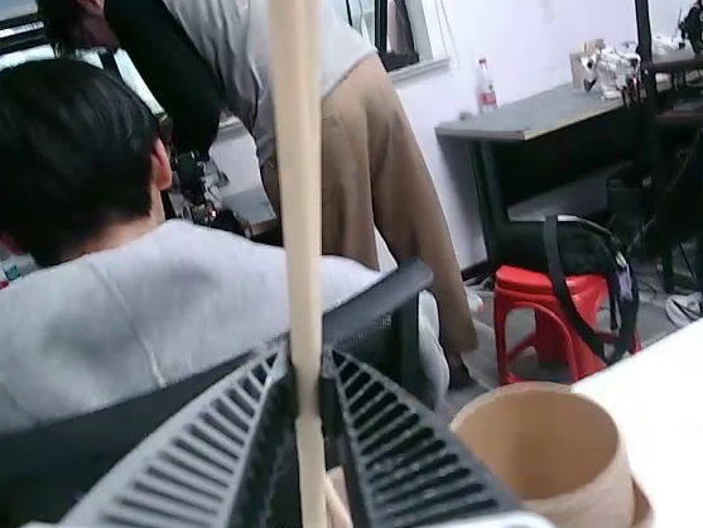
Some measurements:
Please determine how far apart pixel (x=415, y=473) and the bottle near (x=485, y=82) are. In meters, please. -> 2.33 meters.
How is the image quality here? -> The image is fairly soft and a bit grainy, though the main things are still easy to make out.
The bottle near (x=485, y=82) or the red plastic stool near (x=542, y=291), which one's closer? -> The red plastic stool.
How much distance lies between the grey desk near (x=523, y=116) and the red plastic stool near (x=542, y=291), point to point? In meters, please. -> 0.88 meters.
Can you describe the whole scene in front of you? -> I'm holding a pale wooden stick between my ribbed gripper fingers, next to an open tan cup by a white surface. Just beyond, a dark-haired person in a light grey top sits facing away in a black-framed chair, while another person in brown trousers leans over. On the right, a black bag rests on a red plastic stool near a desk with a bottle on it, against a white wall.
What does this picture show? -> My gripper is holding a thin wooden stick upright beside a tan cylindrical cup, with two people and some desks in the room behind.
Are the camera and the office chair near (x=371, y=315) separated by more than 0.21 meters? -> Yes.
